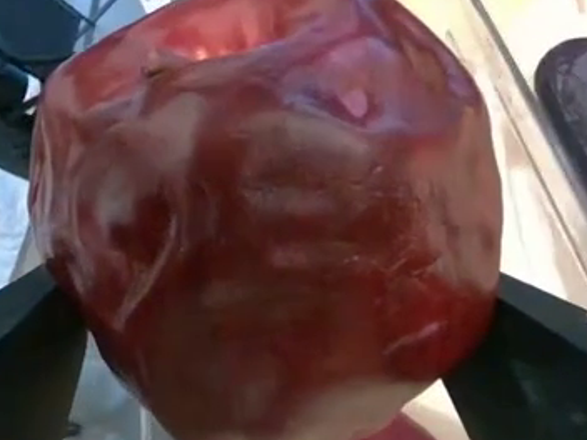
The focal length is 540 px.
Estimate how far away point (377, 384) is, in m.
0.075
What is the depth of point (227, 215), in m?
0.070
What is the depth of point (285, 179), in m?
0.069
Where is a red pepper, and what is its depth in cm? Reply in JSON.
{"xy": [265, 185], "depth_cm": 6.9}
